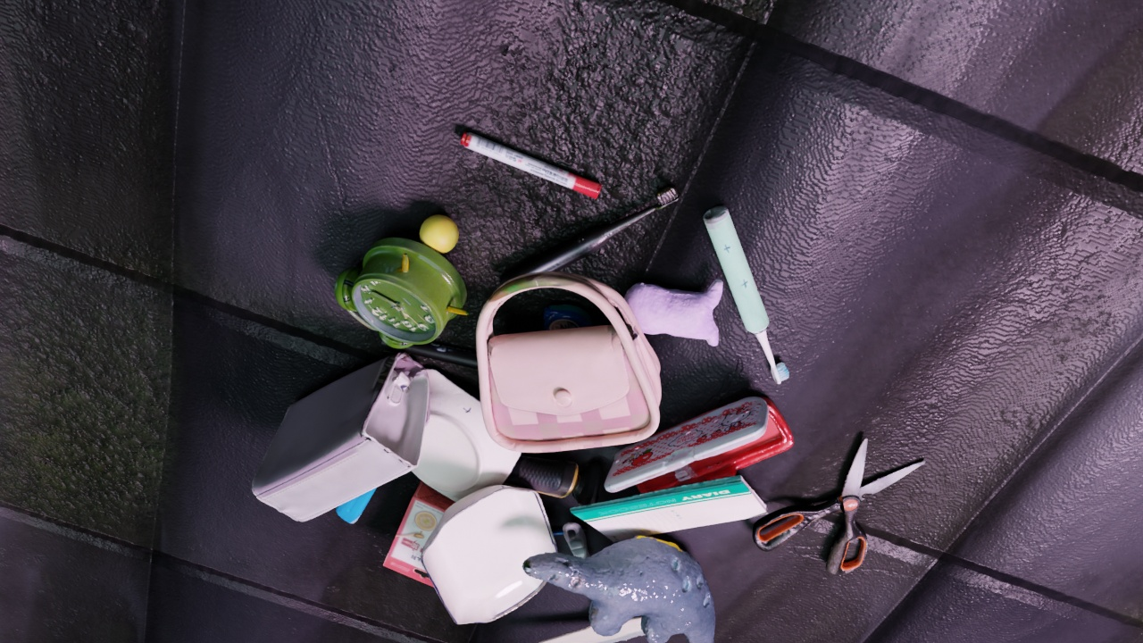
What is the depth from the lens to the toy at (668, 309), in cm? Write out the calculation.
Opposite edges: (625, 298), (721, 298)
Real size across the view ≈ 10.2 cm
Size in the image = 721 − 625 = 96 px
Focal length ≈ 820 px
Depth = focal length × real size / size in the image = 820 × 10.2 / 96 = 87.1 cm
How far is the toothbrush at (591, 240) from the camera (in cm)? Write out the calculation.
Opposite edges: (505, 281), (676, 190)
Real size across the view ≈ 19.9 cm
Size in the image = √((676 − 505)² + (281 − 190)²) = 194 px
Depth = focal length × real size / size in the image = 820 × 19.9 / 194 = 84.1 cm
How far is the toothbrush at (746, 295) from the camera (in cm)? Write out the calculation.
Opposite edges: (712, 207), (779, 384)
Real size across the view ≈ 19.9 cm
Size in the image = √((779 − 712)² + (384 − 207)²) = 189 px
Depth = focal length × real size / size in the image = 820 × 19.9 / 189 = 86.3 cm
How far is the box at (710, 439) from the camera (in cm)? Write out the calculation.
Opposite edges: (607, 491), (783, 417)
Real size across the view ≈ 21.9 cm
Size in the image = √((783 − 607)² + (491 − 417)²) = 191 px
Depth = focal length × real size / size in the image = 820 × 21.9 / 191 = 94.0 cm
